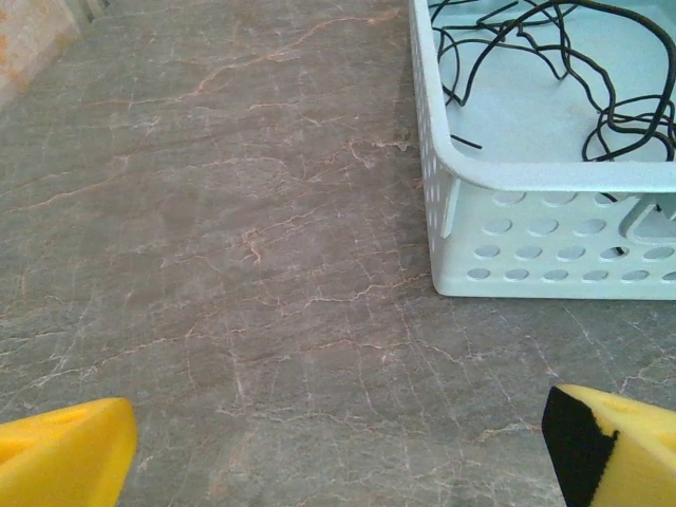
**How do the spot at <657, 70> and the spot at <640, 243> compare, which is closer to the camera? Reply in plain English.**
Out of the spot at <657, 70> and the spot at <640, 243>, closest to the camera is the spot at <640, 243>.

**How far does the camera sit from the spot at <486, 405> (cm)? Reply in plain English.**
The spot at <486, 405> lies at roughly 15.7 cm from the camera.

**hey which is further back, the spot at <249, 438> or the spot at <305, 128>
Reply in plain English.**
Of the pair the spot at <249, 438> and the spot at <305, 128>, the one farther out is the spot at <305, 128>.

